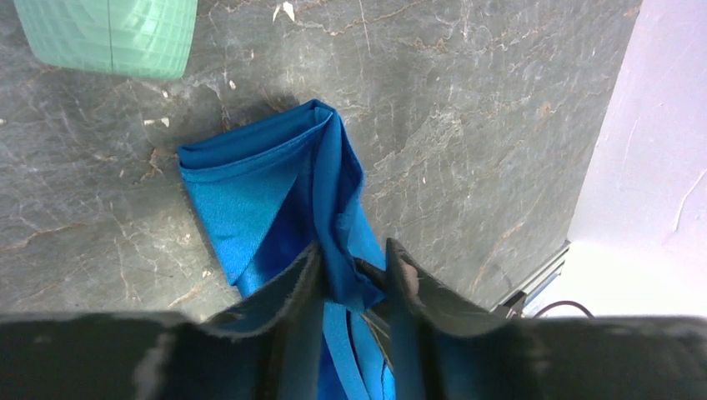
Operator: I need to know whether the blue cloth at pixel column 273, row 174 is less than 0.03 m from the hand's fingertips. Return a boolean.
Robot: false
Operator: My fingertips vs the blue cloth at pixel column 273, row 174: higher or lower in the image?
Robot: lower
